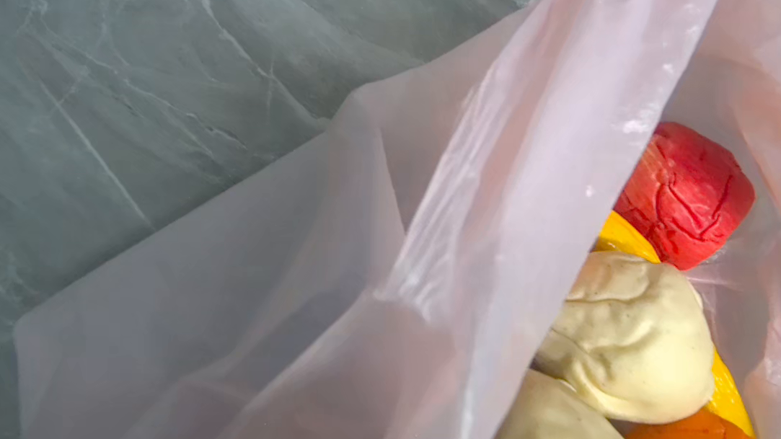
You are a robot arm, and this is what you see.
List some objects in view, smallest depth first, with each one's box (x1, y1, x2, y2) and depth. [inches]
1. cream dough ball: [534, 252, 714, 423], 6.7 in
2. yellow dough piece: [705, 352, 756, 438], 8.0 in
3. red dough ball: [614, 122, 756, 270], 8.8 in

